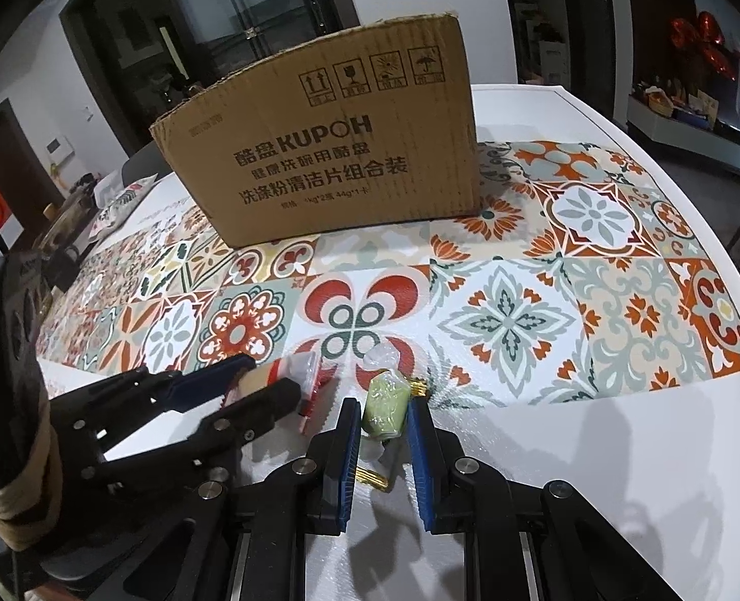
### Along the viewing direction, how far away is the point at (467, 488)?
Depth: 6.6 cm.

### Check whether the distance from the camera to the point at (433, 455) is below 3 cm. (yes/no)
no

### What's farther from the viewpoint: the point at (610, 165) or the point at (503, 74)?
That would be the point at (503, 74).

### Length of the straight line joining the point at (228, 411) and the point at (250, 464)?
Straight line: 5.9 cm.

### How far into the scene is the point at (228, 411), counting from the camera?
Looks like 11.4 cm.

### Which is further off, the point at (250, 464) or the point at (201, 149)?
It would be the point at (201, 149).

